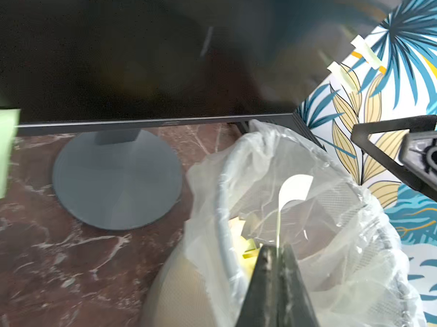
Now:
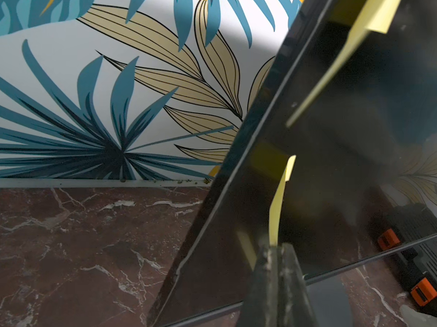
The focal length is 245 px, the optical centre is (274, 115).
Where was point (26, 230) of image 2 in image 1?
out of view
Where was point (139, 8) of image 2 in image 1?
out of view
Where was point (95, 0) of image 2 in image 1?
out of view
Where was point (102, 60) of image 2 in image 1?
out of view
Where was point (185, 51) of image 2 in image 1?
out of view
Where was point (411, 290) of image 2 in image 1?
hidden
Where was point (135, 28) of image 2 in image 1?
out of view
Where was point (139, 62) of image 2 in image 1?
out of view
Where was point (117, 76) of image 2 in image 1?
out of view
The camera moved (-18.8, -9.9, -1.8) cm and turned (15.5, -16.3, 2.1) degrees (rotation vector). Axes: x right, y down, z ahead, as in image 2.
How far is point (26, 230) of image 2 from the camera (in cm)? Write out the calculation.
Match in image 1: out of view, so can't triangulate
Depth by eye ≈ 35.8 cm
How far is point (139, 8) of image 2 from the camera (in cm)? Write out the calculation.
Match in image 1: out of view, so can't triangulate
Depth by eye ≈ 37.1 cm
